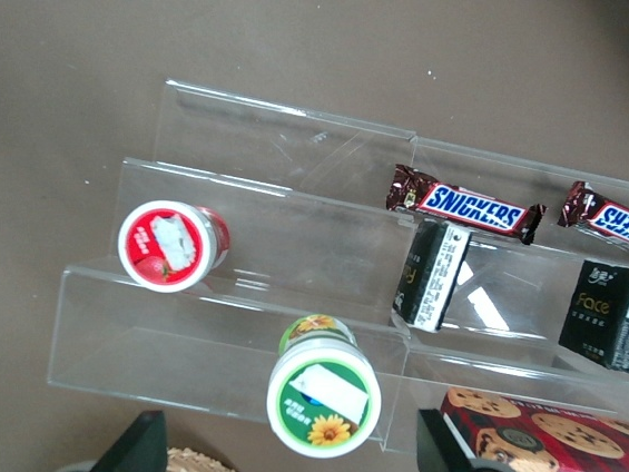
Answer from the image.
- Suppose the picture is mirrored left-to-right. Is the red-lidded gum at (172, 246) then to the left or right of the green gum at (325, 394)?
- Right
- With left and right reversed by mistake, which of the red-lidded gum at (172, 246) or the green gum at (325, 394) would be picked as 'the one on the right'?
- The red-lidded gum
